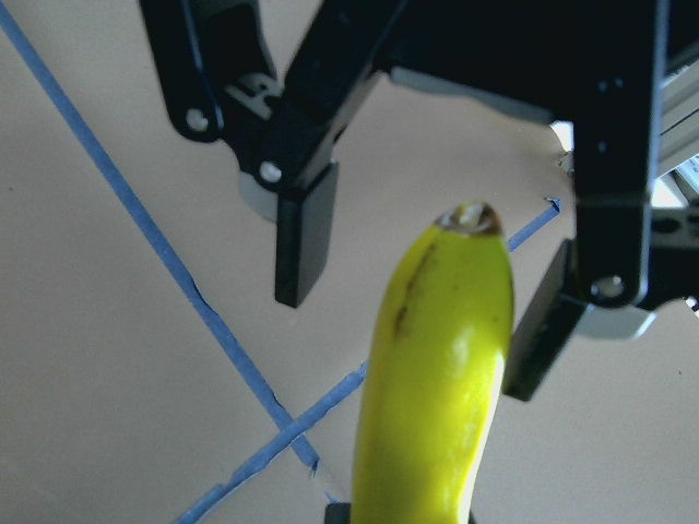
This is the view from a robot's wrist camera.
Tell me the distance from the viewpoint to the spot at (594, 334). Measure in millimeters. It's about 116 millimeters away.
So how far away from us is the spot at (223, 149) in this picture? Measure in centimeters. 36 centimeters or so.
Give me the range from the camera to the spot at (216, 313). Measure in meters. It's roughly 0.31 meters from the lens.
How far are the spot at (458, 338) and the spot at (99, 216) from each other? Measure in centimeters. Looks like 27 centimeters.
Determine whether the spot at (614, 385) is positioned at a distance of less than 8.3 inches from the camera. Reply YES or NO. NO
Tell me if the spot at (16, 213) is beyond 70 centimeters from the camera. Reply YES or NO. NO
